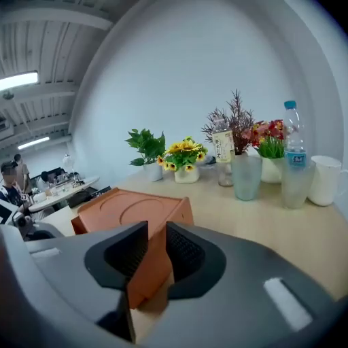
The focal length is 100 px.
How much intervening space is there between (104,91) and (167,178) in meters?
1.645

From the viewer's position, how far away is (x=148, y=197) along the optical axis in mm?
209

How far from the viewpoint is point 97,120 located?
1348 millimetres

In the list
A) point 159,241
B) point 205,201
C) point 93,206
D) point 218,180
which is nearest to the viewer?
point 159,241

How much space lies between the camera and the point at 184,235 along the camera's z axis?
0.080 metres

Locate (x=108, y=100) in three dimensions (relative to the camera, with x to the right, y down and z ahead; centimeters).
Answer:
(-88.7, -104.7, 106.7)

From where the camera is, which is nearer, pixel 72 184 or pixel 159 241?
pixel 159 241

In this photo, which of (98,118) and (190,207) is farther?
(98,118)

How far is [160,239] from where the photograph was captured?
4.25 inches

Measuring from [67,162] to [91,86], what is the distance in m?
1.560

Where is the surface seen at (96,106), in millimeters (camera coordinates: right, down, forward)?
(-1283, -1165, 1243)

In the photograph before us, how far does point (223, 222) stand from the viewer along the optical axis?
7.82 inches

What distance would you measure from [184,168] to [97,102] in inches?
74.97

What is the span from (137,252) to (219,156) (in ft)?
0.997

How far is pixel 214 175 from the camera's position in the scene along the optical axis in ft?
1.380

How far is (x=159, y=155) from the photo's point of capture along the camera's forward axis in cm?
50.2

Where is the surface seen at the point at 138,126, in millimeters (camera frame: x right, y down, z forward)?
(-378, -517, 1008)

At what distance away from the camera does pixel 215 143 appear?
0.292m

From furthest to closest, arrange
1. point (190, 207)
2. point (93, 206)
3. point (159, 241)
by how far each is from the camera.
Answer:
point (93, 206) → point (190, 207) → point (159, 241)

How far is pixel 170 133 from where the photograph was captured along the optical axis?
85.8cm

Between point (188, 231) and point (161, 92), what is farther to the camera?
point (161, 92)

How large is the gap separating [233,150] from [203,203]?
6.97 inches

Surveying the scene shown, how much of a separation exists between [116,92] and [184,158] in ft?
4.416
